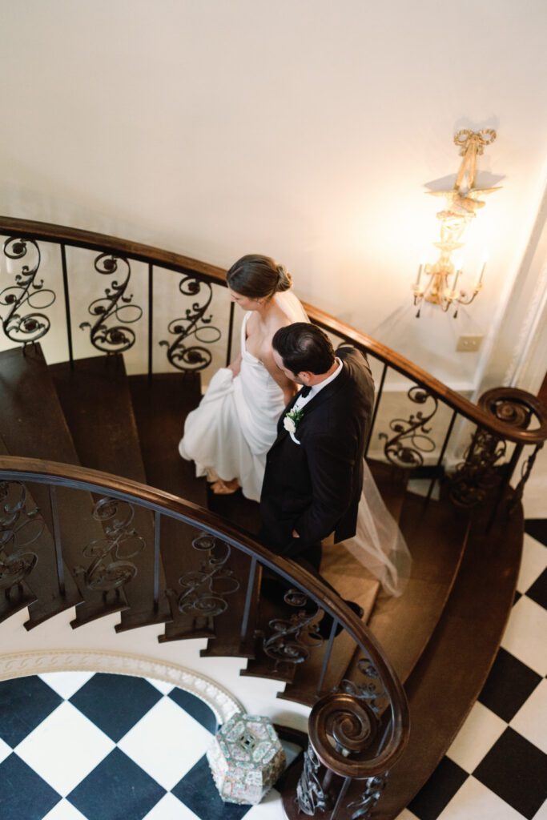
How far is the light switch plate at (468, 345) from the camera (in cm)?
468.8
